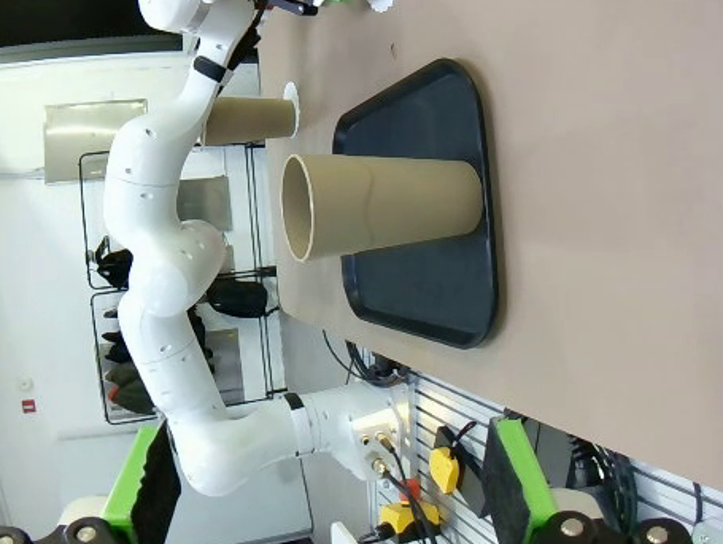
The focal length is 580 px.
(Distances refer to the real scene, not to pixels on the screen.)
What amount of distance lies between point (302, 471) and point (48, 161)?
3079 millimetres

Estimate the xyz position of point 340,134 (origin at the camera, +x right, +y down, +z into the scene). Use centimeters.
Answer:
(-2.6, -18.1, 74.7)

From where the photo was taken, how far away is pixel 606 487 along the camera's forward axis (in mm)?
514

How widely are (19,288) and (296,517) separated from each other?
9.380 ft

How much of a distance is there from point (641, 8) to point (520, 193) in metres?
0.179

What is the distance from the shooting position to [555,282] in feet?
1.377

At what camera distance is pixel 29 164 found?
3.561 m

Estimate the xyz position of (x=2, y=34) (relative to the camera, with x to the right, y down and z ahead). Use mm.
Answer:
(-2613, -1772, 3426)

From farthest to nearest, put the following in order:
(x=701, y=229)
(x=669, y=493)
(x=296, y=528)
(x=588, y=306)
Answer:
(x=296, y=528)
(x=669, y=493)
(x=588, y=306)
(x=701, y=229)

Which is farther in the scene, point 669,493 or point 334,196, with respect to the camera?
point 669,493

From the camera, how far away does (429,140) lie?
55.9 cm

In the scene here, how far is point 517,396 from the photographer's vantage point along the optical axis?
1.551 ft

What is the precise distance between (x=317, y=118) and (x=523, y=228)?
491 millimetres

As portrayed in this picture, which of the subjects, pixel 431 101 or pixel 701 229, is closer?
pixel 701 229

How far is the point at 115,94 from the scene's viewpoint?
379.6cm

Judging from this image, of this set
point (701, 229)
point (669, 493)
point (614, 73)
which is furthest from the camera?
point (669, 493)

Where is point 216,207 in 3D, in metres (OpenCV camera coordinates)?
(-1.062, -0.476, 4.152)

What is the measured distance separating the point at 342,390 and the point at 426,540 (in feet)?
1.002

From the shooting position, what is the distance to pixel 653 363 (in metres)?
0.335

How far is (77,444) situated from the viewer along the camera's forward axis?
3.768 m

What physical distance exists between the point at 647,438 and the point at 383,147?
0.437 meters

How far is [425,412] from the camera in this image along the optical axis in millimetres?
939
